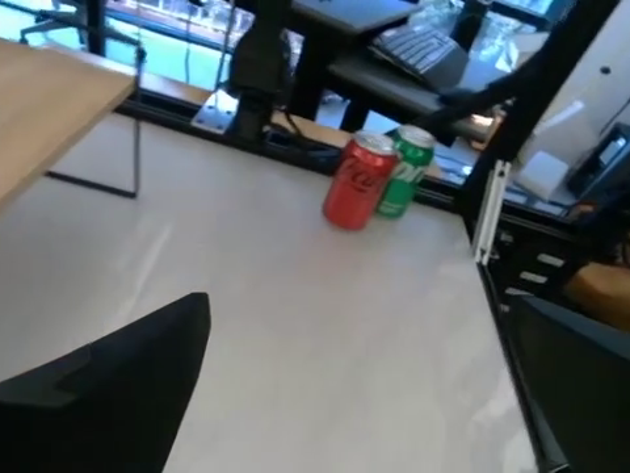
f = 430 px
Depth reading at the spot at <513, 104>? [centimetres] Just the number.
56.8
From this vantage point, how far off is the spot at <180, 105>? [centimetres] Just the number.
65.3
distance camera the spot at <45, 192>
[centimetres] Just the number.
45.4
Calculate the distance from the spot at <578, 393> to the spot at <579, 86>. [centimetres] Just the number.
332.7
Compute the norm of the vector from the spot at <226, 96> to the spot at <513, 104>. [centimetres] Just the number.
43.8
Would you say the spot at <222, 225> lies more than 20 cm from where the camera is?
Yes.
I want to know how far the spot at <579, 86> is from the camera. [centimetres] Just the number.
278.0
